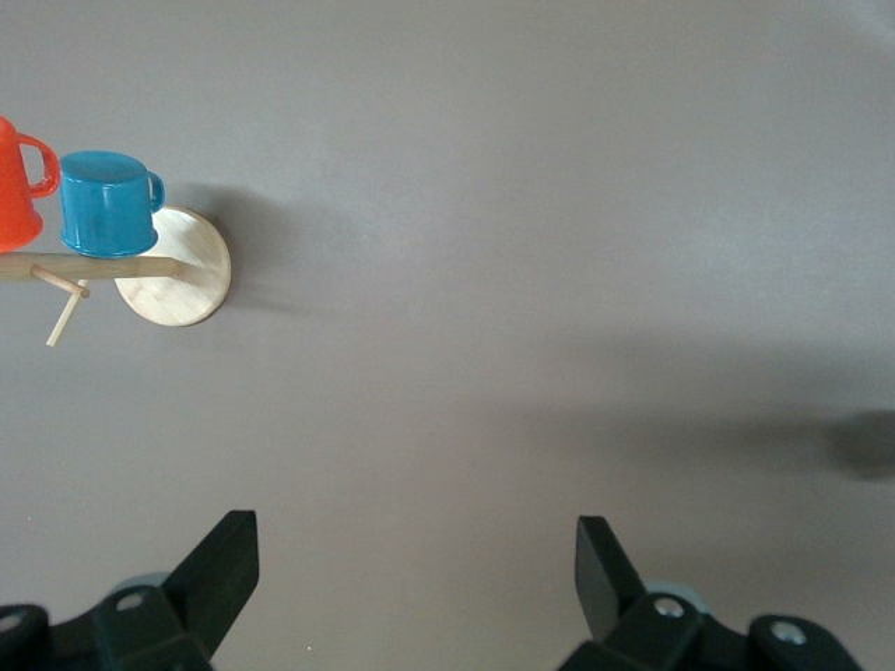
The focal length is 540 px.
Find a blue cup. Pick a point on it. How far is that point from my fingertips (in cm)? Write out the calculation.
Where the fingertips would meet: at (417, 546), depth ≈ 16.4 cm
Blue cup: at (109, 195), depth ≈ 44.1 cm
Forward = object depth − fingertip depth = 44.1 − 16.4 = 27.7 cm
Right of the fingertips ≈ -27.1 cm
Down from the fingertips ≈ -18.3 cm
Total distance = √(forward² + right² + down²) = √(27.7² + (-27.1)² + (-18.3)²) = 42.9 cm
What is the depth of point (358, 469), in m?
0.627
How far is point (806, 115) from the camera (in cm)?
56.0
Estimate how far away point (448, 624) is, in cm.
64.7
